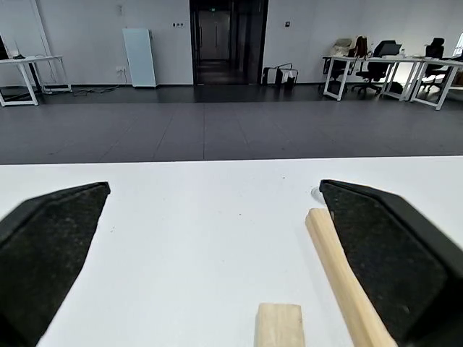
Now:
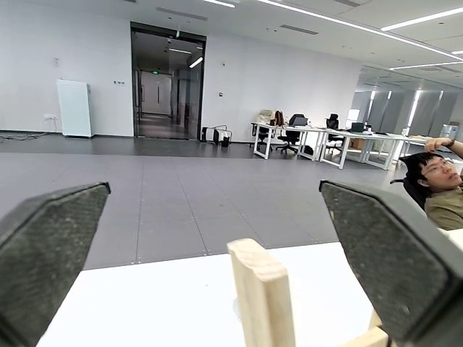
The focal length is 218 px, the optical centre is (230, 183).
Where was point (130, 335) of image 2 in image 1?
[219, 209]
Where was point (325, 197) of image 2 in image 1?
on the gripper
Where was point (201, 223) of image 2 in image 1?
hidden
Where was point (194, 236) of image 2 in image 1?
hidden
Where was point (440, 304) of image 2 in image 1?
on the gripper
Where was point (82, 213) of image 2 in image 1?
on the gripper
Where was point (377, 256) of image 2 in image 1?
on the gripper
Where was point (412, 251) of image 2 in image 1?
on the gripper
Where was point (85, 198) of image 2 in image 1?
on the gripper
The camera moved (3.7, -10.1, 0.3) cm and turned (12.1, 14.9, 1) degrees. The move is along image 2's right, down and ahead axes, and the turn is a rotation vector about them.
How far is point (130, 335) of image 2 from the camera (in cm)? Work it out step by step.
In image 1: (219, 209)
Lens distortion: small
Without the rotation = (219, 209) rotated by (-12.1, -14.9, -1) degrees = (159, 261)
Disparity in y = 261 − 335 = -74 px
Pixels from centre = 261 − 183 = 78 px
Depth = (focal length × move down − pixels from centre × move ahead) ÷ disparity = (218 × (-10.1) − 78 × 0.3) ÷ (-74) = (-2201.8 − 23.4) ÷ (-74) = -2225.2 ÷ (-74) = 30.1 cm
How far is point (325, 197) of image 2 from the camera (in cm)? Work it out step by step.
In image 1: it moves with the camera, so can't triangulate
Depth ≈ 9.2 cm
